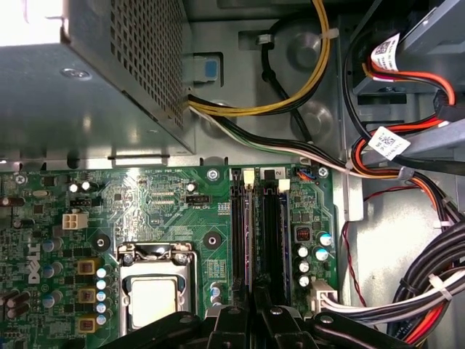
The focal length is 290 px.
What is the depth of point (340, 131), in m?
0.20
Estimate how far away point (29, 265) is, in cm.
19.3
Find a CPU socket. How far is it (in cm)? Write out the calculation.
Location: (157, 270)
Edge pixels: (120, 289), (196, 285)
Size in the image = sqrt((196 - 120)^2 + (289 - 285)^2) = 76 px
True size: about 4.9 cm
Distance = focal length * true size / size in the image = 290 * 4.9 / 76 = 18.7 cm
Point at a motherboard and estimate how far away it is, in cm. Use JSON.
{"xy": [109, 251], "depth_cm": 19.1}
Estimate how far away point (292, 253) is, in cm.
18.0
